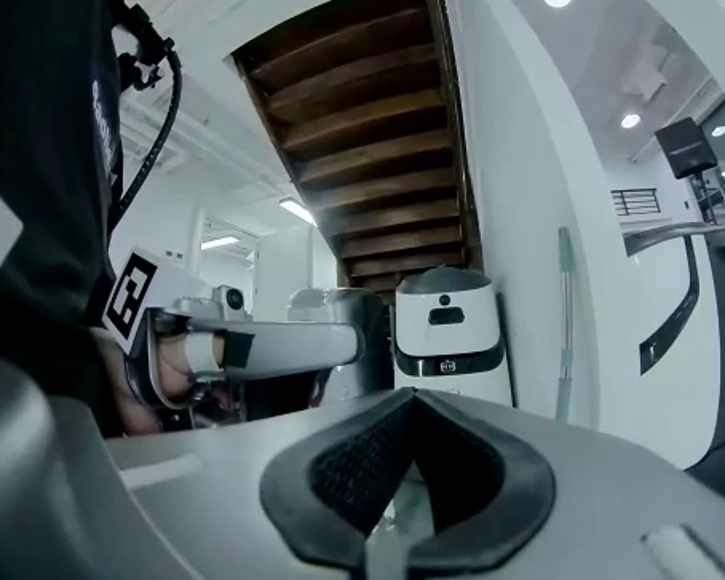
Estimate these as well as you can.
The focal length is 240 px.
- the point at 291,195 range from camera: 269.8 centimetres
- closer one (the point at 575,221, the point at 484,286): The point at 575,221
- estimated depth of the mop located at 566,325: 37.8 centimetres
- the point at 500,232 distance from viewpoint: 109.5 centimetres
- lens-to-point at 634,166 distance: 321.7 centimetres
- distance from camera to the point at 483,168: 129.1 centimetres
